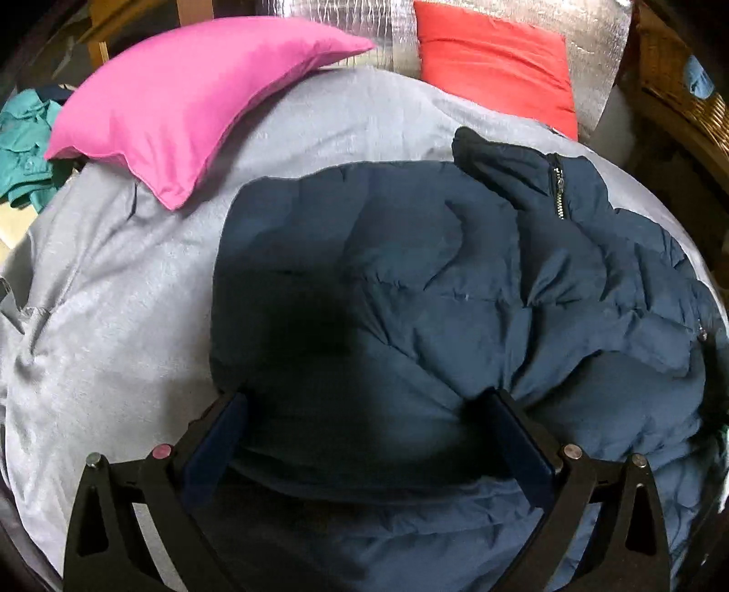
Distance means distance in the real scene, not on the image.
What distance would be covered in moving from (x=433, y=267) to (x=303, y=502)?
0.116 m

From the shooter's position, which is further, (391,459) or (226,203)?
(226,203)

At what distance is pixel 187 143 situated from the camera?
16.3cm

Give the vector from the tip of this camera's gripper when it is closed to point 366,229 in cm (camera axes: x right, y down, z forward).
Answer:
(0.1, -7.7, 0.9)

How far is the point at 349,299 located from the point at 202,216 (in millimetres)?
170

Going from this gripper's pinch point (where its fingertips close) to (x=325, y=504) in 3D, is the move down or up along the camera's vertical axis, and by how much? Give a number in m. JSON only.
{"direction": "down", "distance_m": 0.040}

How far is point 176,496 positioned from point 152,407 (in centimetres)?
11.7

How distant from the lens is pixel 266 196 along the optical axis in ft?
0.513

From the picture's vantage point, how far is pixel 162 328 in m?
0.155

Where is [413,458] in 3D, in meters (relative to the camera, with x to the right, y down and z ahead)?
(0.018, 0.052, 0.089)

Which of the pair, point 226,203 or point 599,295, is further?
point 226,203

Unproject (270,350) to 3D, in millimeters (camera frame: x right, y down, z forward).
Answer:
(-38, 15, 108)

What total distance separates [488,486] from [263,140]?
369 mm

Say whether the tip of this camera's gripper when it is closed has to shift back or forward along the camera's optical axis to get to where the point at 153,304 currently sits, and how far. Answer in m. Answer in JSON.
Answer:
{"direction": "forward", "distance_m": 0.033}

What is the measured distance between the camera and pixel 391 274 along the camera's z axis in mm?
120

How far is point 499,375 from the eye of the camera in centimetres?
9.8

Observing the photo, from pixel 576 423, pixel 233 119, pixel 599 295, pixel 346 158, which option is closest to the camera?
pixel 576 423

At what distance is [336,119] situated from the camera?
271mm

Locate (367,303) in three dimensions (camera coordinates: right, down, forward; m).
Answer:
(0.001, -0.004, 0.113)

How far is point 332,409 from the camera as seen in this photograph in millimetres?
95

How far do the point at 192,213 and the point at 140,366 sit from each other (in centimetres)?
13.7

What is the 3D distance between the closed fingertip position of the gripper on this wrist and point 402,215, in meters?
0.095

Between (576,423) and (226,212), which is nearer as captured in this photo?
(576,423)

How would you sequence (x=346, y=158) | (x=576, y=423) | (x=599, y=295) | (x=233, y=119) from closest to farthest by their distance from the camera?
(x=576, y=423) < (x=599, y=295) < (x=233, y=119) < (x=346, y=158)

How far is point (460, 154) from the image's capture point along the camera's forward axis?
0.698 feet

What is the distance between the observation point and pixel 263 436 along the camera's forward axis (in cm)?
9.5

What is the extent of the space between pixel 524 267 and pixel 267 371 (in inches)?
5.10
